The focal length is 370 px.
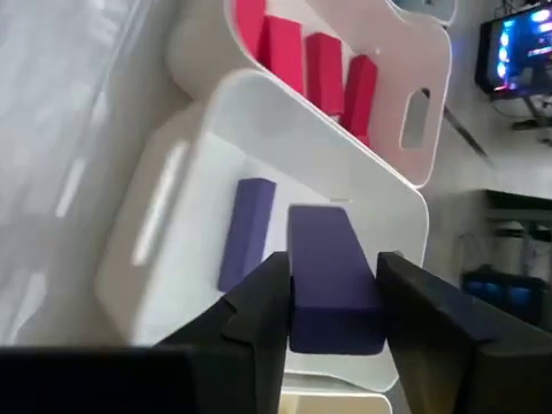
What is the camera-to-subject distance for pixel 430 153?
0.287 metres

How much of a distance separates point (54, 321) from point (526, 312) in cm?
256.4

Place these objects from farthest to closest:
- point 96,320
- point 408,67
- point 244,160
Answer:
point 408,67, point 244,160, point 96,320

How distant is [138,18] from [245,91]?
3.34 inches

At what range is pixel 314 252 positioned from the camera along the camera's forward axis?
0.116 metres

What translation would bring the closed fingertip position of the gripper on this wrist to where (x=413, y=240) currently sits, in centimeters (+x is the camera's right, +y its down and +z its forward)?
(8.9, 0.7, 16.7)

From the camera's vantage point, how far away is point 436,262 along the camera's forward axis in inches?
85.90

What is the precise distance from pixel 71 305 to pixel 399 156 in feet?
0.828

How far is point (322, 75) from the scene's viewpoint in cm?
28.8

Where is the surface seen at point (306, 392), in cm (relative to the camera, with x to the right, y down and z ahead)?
(1.6, 9.6, 19.1)

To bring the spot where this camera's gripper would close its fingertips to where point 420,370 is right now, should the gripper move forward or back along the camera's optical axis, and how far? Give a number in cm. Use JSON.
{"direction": "back", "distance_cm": 3.3}

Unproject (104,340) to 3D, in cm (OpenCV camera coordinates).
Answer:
(-9.2, 7.2, 20.3)

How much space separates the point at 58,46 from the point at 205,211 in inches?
4.56

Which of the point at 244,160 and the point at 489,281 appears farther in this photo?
the point at 489,281

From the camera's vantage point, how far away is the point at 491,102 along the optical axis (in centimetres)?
281.8

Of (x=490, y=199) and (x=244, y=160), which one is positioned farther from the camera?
(x=490, y=199)

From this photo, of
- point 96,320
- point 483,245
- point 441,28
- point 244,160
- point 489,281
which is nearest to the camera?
point 96,320

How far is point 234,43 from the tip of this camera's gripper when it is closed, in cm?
11.3

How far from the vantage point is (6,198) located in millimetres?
175

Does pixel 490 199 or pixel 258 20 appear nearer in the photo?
pixel 258 20

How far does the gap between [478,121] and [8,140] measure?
9.867 feet

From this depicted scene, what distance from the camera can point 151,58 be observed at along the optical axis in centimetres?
21.9

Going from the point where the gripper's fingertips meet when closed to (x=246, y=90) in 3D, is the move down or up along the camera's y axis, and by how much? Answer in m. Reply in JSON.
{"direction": "up", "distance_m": 0.077}

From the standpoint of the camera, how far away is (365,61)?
32.4 cm

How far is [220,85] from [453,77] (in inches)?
103.47

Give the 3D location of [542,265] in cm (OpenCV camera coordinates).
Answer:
(187.7, 41.0, 252.2)

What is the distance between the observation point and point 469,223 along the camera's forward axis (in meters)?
2.524
